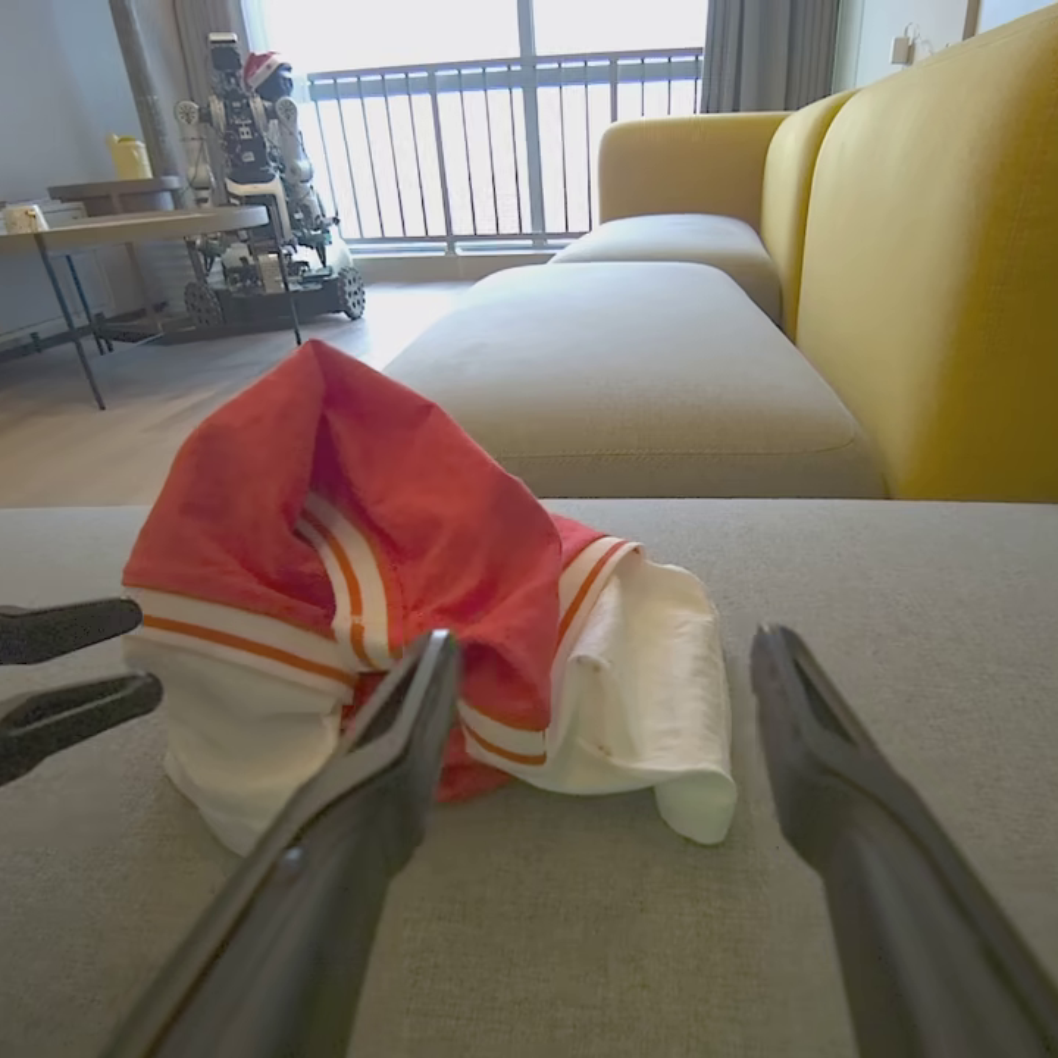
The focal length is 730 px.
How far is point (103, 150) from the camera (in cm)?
287.0
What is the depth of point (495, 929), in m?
0.20
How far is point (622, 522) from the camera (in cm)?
42.5
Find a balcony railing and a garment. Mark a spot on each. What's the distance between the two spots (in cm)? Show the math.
Balcony railing: pixel (450, 144), depth ≈ 363.6 cm
Garment: pixel (346, 534), depth ≈ 23.5 cm
Gap in the image plane ≈ 231.8 cm
Depth gap = 363.6 - 23.5 = 340.1 cm
Straight-line distance = √(gap in the image plane² + depth gap²) = √(231.8² + 340.1²) = 411.6 cm
